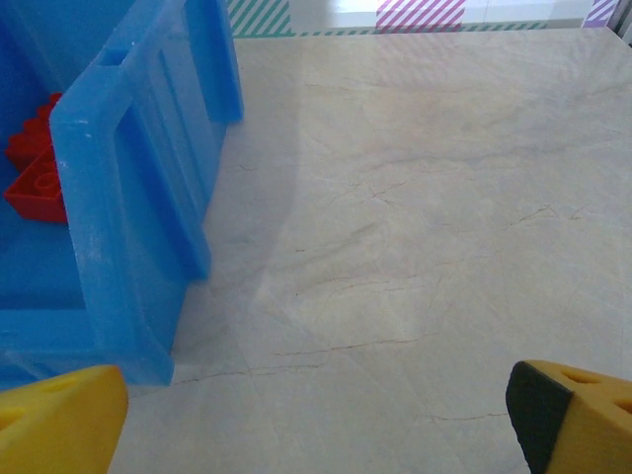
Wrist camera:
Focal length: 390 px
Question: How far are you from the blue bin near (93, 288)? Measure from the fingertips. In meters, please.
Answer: about 0.075 m

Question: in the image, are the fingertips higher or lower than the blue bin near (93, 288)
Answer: lower

